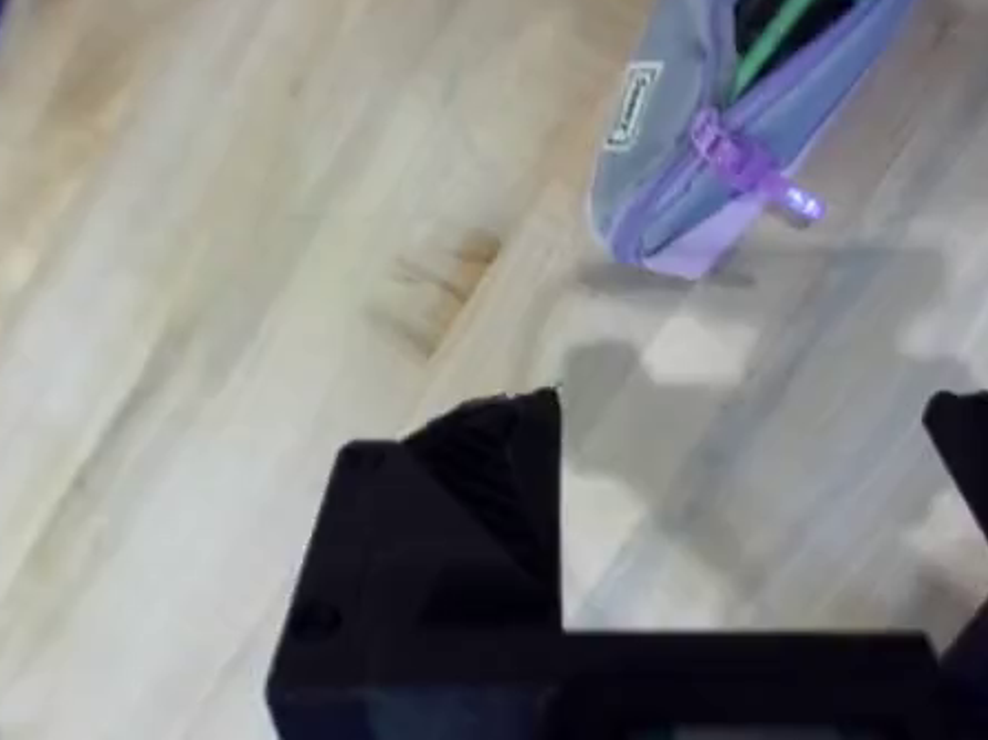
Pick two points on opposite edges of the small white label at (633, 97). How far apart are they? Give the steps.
Actual size ≈ 3.9 cm
Opposite edges: (615, 149), (646, 62)
Apparent size = √((646 − 615)² + (149 − 62)²) = 92 px
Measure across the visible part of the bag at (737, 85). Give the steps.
Actual size ≈ 8.9 cm
Opposite edges: (641, 44), (826, 124)
Apparent size = √((826 − 641)² + (124 − 44)²) = 202 px
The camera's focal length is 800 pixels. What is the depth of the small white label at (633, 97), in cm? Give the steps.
Depth = focal length × actual size / apparent size = 800 × 3.9 / 92 = 33.9 cm
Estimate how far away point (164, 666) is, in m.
0.45
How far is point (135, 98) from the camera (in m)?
0.45
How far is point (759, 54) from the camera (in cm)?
33.9
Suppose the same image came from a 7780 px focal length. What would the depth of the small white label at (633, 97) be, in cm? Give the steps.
Depth = focal length × actual size / apparent size = 7780 × 3.9 / 92 = 329.8 cm
